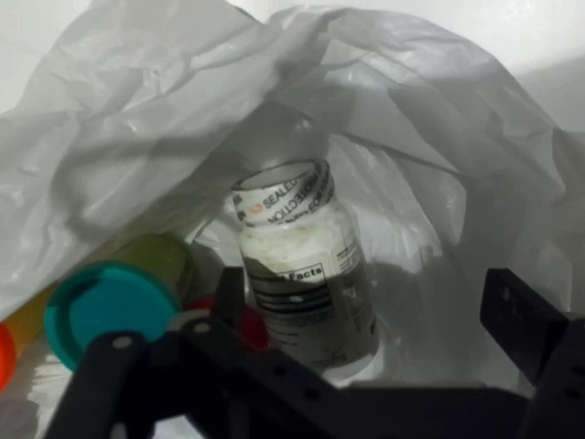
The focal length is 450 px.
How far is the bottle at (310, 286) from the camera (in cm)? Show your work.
True size: about 8.1 cm
Edge pixels: (277, 166), (333, 366)
Size in pixels = sqrt((333 - 277)^2 + (366 - 166)^2) = 208 px
Depth = focal length * true size / size in pixels = 450 * 8.1 / 208 = 17.5 cm
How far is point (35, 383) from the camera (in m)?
0.233
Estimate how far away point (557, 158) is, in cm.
14.0
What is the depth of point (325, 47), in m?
0.143
